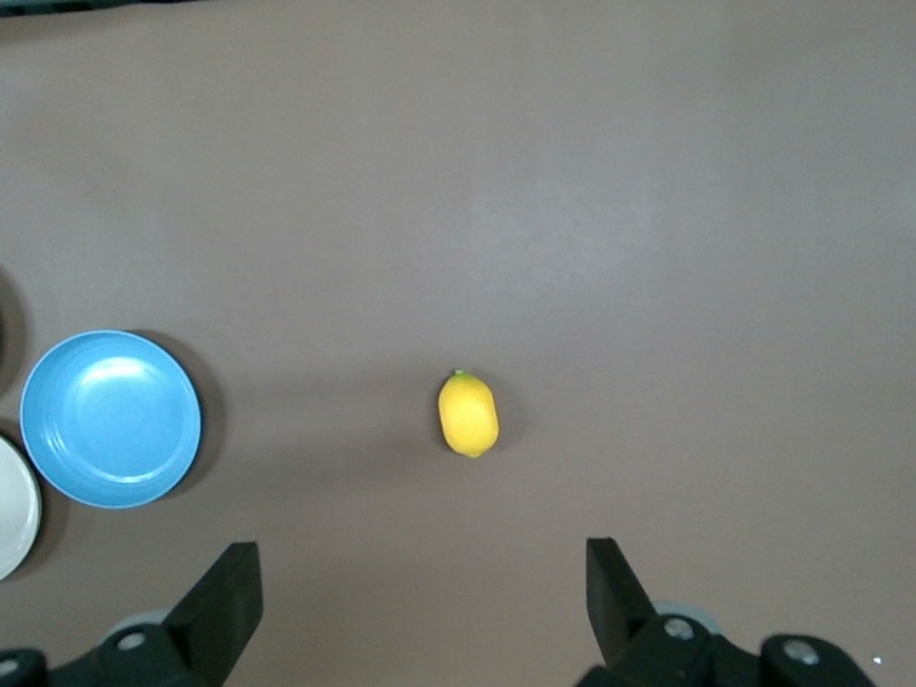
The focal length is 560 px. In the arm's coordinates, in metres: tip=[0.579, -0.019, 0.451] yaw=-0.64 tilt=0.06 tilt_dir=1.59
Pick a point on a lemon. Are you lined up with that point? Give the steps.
Lemon: pixel (465, 400)
Where the gripper would land: (461, 375)
Error right in the picture ≈ 0.004 m
Error up in the picture ≈ -0.022 m
Picture right, in the arm's axes = (cos(yaw), sin(yaw)) = (cos(-0.64), sin(-0.64)) = (0.802, -0.597)
Picture up, in the arm's axes = (-sin(yaw), cos(yaw)) = (0.597, 0.802)
Move = error right · picture right + error up · picture up = 0.004 · (0.802, -0.597) + (-0.022) · (0.597, 0.802) = (-0.010, -0.020) m
Target = tip + move = (0.579, -0.019) + (-0.010, -0.020) = (0.569, -0.039) m
Distance to move = √((-0.010)² + (-0.020)²) = 0.022 m
Lined up (within 0.02 m)? 0.022 ≥ 0.02, so no
